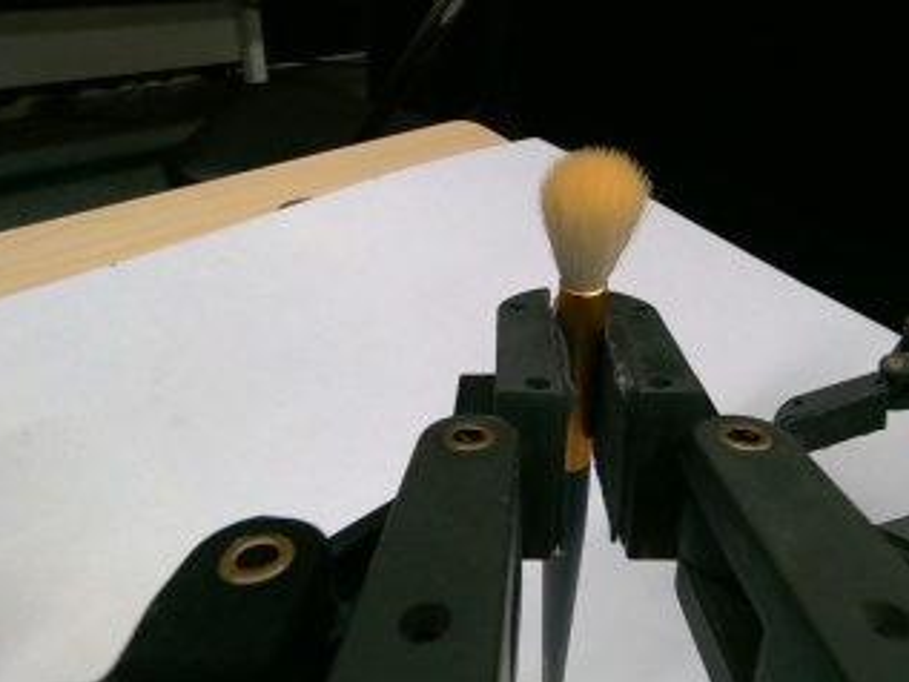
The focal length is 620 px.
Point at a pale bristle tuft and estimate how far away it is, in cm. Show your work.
Pixel: (595, 184)
Opposite edges: (543, 193), (629, 238)
Apparent span = √((629 − 543)² + (238 − 193)²) = 97 px
True span ≈ 1.5 cm
Distance from the camera = focal length × true span ÷ apparent span = 620 × 1.5 ÷ 97 = 9.6 cm
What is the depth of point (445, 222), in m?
0.484
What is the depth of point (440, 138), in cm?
63.7
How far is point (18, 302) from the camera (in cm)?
34.8
